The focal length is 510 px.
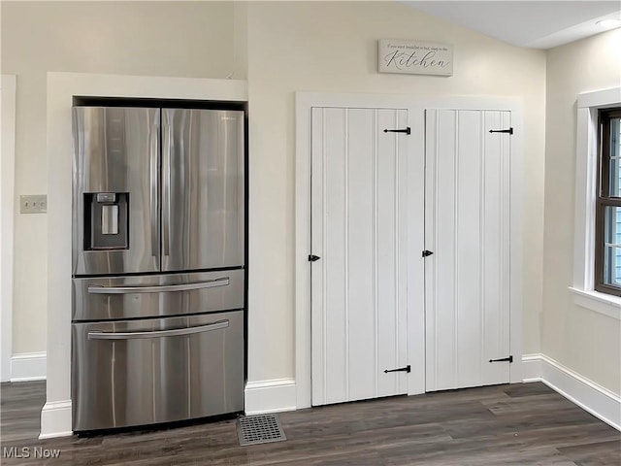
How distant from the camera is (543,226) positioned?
3.66 metres

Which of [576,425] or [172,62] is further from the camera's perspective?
[172,62]

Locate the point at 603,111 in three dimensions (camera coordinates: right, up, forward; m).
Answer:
(1.85, 0.77, 3.22)

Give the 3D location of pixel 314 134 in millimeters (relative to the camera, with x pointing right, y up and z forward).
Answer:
(27, 614, 3182)

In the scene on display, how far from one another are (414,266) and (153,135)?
1.84 metres

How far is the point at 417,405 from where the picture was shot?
10.8 ft

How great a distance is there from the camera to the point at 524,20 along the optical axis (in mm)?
3141

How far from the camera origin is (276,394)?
126 inches

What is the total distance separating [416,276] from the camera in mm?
3414

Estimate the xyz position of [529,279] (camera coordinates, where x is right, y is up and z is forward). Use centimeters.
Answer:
(157, -33, 366)

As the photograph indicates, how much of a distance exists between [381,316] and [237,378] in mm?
1004

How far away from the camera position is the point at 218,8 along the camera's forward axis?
12.4 ft

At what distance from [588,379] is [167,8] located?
12.6 ft

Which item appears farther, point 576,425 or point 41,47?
point 41,47

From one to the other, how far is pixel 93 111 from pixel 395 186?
1.86 metres

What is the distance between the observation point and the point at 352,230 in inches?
129

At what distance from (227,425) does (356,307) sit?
1.07m

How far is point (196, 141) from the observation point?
291 cm

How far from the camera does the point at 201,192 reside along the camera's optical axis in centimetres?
294

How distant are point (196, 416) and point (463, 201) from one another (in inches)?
86.3
